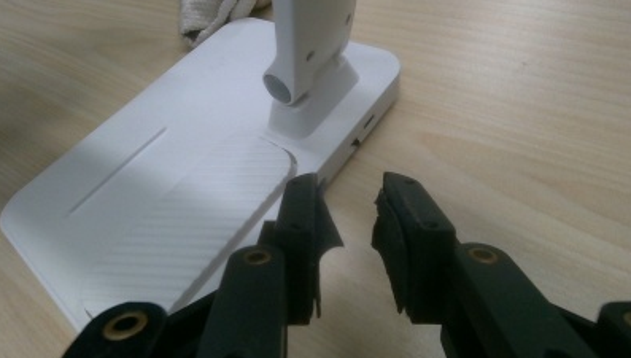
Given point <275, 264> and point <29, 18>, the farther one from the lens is point <29, 18>.
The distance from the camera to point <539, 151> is 5.7 inches.
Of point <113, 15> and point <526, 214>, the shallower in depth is point <526, 214>.
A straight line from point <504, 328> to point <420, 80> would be 6.0 inches long.
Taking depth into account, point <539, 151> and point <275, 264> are 5.2 inches apart.
